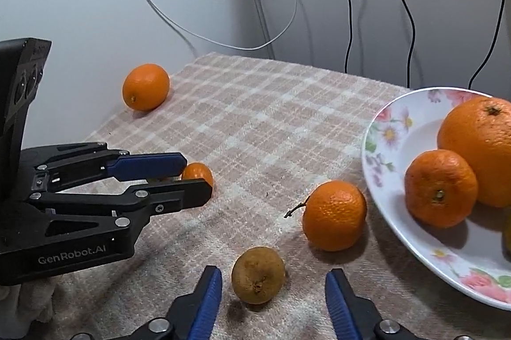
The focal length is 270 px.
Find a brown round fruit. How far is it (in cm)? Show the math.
Pixel: (258, 275)
Endpoints: (236, 295), (279, 256)
Span in pixels = √((279 − 236)² + (295 − 256)²) = 58 px
Actual span ≈ 2.9 cm
Depth = focal length × actual span ÷ span in pixels = 270 × 2.9 ÷ 58 = 13.5 cm
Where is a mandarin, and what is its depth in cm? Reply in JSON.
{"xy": [440, 187], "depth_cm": 10.4}
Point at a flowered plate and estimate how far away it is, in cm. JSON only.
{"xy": [401, 209], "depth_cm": 12.6}
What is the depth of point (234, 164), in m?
0.21
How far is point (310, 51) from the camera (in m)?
0.48
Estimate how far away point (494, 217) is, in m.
0.13
